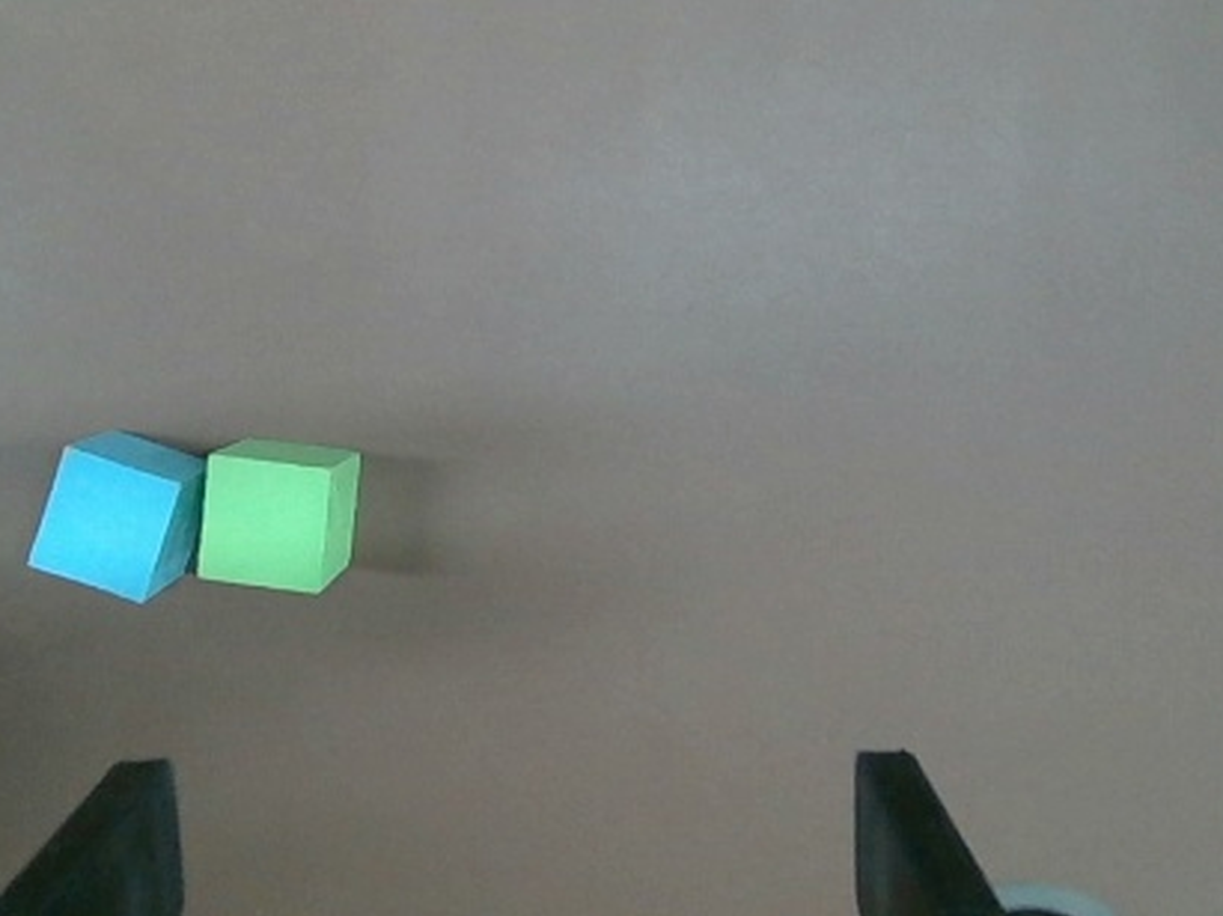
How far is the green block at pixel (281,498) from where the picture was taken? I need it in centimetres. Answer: The camera is 54.1 cm from the green block at pixel (281,498).
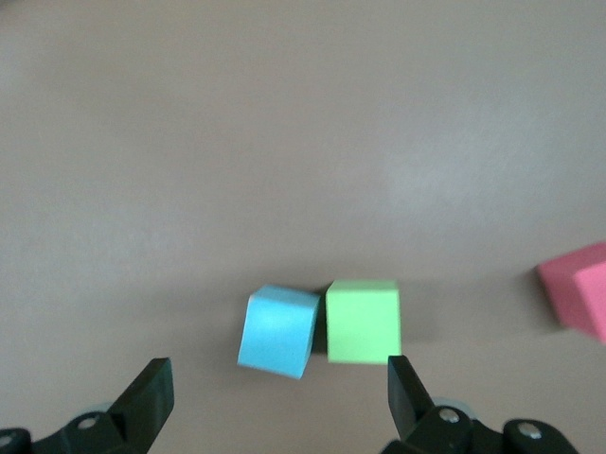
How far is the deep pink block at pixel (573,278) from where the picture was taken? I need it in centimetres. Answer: The camera is 28.8 cm from the deep pink block at pixel (573,278).
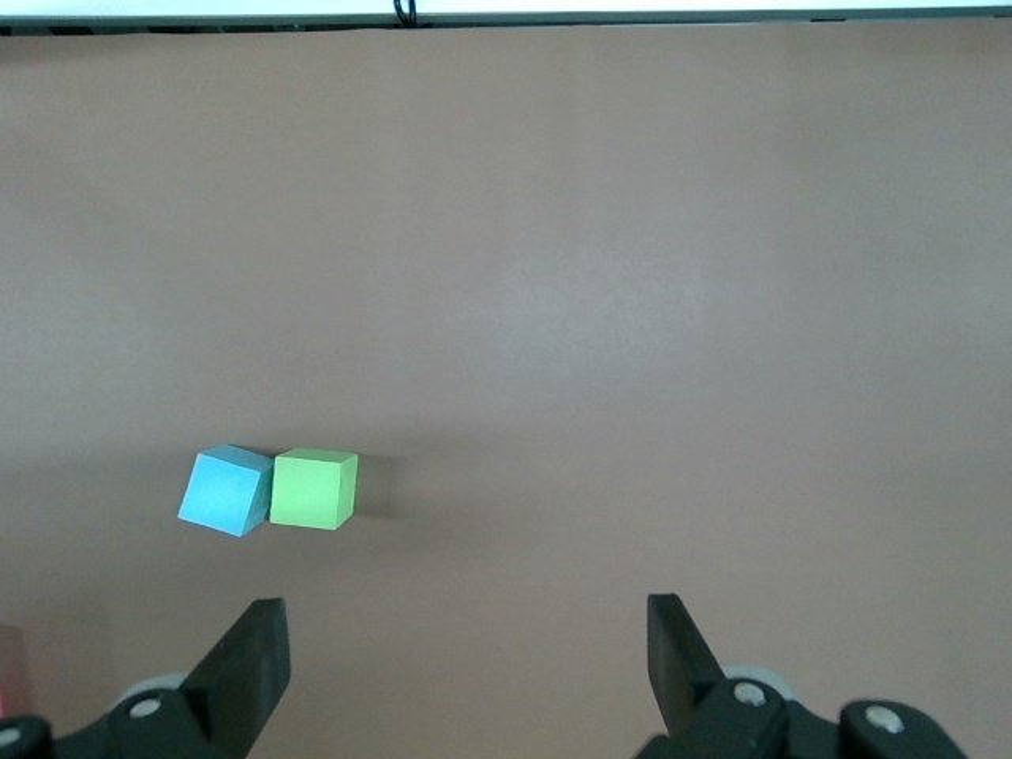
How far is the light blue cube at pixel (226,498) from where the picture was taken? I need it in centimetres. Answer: The camera is 53.9 cm from the light blue cube at pixel (226,498).
